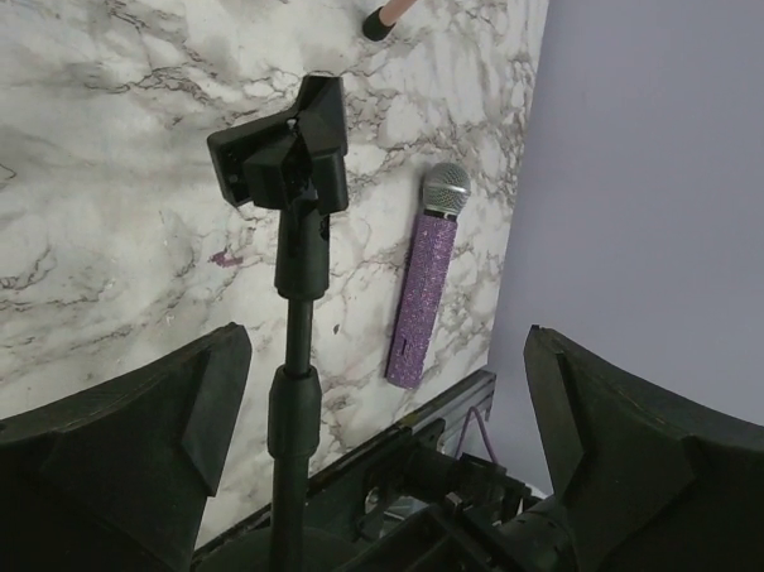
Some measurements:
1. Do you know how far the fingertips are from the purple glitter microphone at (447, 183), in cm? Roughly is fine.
37
